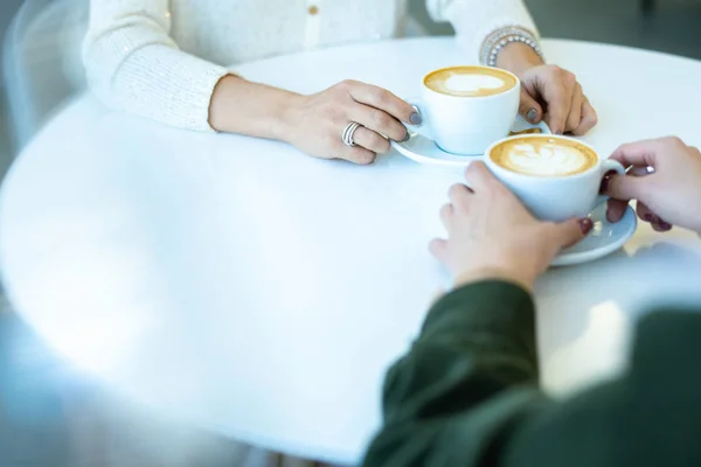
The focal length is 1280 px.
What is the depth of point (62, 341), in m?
1.006
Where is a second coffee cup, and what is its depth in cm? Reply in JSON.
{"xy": [467, 107], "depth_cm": 120.8}
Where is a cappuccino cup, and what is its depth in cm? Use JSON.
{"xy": [552, 174], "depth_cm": 107.0}
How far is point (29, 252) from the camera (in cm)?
111.5
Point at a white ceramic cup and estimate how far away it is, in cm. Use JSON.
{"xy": [556, 187], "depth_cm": 104.7}
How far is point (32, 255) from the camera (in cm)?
111.2
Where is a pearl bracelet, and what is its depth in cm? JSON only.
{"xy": [506, 40], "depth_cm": 153.3}
